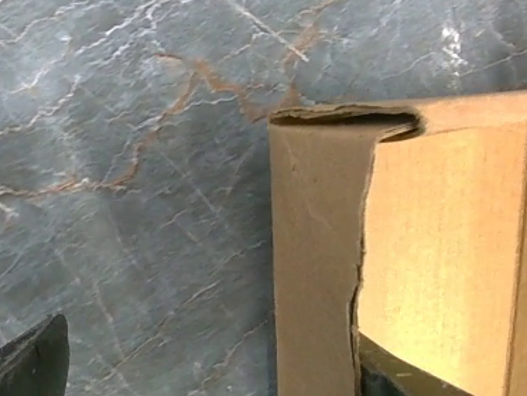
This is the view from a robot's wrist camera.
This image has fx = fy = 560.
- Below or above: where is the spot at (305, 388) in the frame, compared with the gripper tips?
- below
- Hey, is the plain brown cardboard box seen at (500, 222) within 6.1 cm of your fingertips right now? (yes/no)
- no
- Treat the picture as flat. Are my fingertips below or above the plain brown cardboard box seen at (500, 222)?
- below
